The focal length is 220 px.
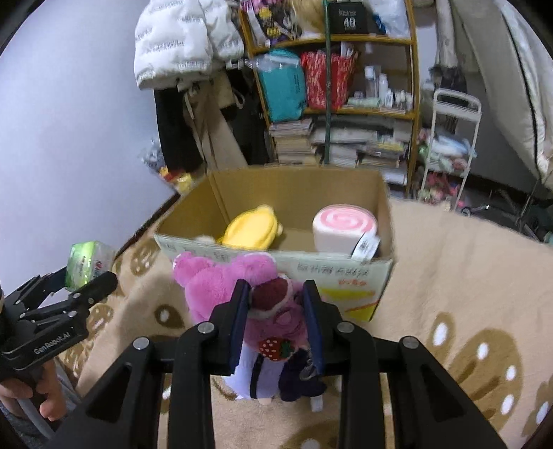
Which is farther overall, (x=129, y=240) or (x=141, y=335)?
(x=129, y=240)

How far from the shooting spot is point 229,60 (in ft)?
2.284

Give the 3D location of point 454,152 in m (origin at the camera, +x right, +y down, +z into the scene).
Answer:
(0.657, -0.274, 0.577)

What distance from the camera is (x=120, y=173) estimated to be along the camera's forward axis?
913 millimetres

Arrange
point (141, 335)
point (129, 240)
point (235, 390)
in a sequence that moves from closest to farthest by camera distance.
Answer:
point (235, 390), point (141, 335), point (129, 240)

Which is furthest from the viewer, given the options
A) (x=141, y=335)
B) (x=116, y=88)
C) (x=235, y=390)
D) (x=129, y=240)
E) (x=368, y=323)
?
(x=129, y=240)

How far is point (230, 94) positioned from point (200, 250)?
96.8cm

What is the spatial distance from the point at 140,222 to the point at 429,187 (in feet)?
5.018

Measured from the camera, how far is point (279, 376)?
0.532 feet

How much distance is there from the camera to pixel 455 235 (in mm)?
272

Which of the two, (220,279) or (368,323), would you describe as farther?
(368,323)

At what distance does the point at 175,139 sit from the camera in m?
0.883

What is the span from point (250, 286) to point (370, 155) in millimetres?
984

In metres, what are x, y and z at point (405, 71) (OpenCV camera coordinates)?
(0.605, -0.728, 0.706)

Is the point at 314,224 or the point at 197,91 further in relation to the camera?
the point at 197,91

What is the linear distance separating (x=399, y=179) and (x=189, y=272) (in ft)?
3.340

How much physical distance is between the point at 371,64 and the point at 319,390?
1.081 meters

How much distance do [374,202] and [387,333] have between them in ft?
0.533

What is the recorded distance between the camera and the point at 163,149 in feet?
3.018

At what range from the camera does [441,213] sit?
0.316 metres

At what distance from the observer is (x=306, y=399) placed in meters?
0.169

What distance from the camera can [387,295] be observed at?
0.775ft

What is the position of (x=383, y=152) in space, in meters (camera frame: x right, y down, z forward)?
(0.481, -0.328, 0.865)
